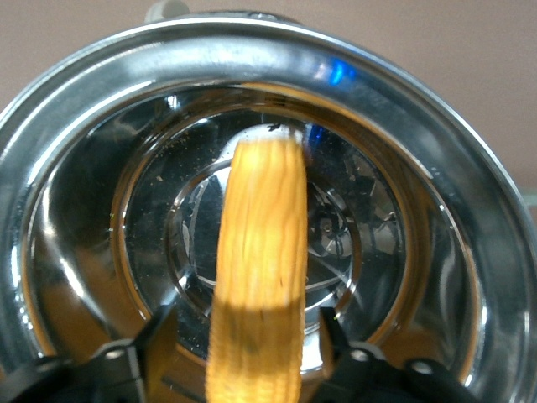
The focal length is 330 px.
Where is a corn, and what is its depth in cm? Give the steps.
Location: (258, 278)
Edges: (216, 262), (306, 267)
Size in the image = √((306 - 216)² + (267 - 262)²) = 90 px
Real size ≈ 4.4 cm
Distance = focal length × real size / size in the image = 330 × 4.4 / 90 = 16.1 cm
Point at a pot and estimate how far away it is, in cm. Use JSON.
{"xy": [470, 253], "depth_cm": 12.4}
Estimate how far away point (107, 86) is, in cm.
12.2
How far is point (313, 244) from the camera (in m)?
0.209
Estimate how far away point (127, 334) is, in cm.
19.8
